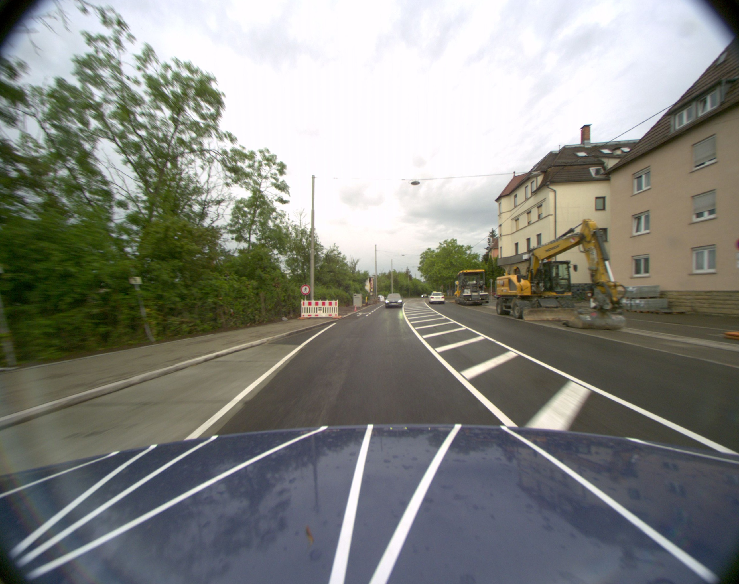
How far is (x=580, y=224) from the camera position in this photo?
1039 inches

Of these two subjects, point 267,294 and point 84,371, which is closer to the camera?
point 84,371

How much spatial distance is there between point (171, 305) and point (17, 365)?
313 centimetres

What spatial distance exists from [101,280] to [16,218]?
174 centimetres

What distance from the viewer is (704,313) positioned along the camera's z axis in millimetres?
13420

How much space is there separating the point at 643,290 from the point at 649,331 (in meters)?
7.06

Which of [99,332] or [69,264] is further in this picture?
[99,332]

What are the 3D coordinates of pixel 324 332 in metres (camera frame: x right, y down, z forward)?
(-1.99, 1.61, 11.23)

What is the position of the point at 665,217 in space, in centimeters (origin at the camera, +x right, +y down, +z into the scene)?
(1749, -461, 1544)

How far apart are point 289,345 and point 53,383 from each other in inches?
193

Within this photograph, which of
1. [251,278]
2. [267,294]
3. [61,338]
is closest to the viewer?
[61,338]

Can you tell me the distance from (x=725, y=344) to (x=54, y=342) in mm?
18031

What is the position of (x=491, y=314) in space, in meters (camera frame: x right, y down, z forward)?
(9.40, 1.48, 20.17)

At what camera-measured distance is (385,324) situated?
14169 mm

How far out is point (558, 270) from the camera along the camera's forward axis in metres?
13.9

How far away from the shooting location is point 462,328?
12.0 metres

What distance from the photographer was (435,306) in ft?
101

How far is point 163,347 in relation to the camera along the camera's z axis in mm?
7541

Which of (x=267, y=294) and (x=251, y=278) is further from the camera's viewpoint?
(x=251, y=278)

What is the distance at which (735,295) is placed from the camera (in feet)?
40.1

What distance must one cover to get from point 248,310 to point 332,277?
1521 centimetres

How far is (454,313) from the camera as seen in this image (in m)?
20.3

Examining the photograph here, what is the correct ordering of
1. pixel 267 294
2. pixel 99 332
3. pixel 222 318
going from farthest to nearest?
pixel 267 294, pixel 222 318, pixel 99 332
